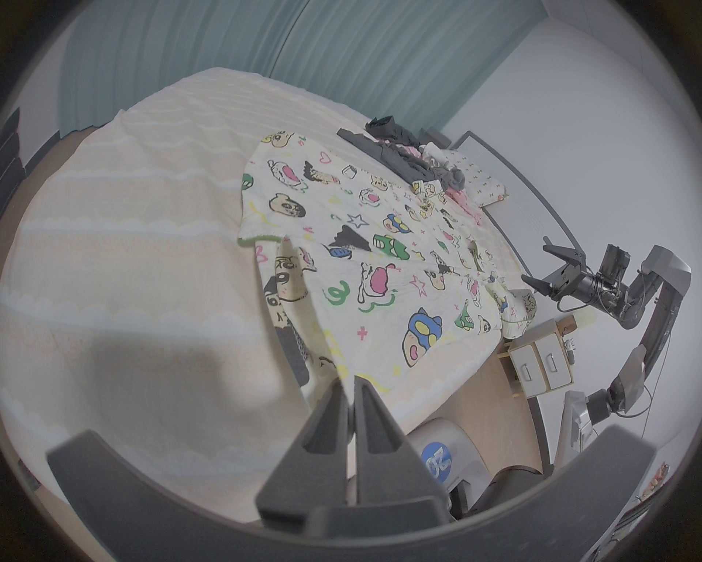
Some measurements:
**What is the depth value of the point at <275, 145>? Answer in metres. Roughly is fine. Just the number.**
0.23

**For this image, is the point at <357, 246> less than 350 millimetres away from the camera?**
Yes.

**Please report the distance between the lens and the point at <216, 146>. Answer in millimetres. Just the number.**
183

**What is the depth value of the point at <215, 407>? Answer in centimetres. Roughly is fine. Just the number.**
8

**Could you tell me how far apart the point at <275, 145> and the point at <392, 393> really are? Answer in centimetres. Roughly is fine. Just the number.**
33

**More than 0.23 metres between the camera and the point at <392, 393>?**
No.

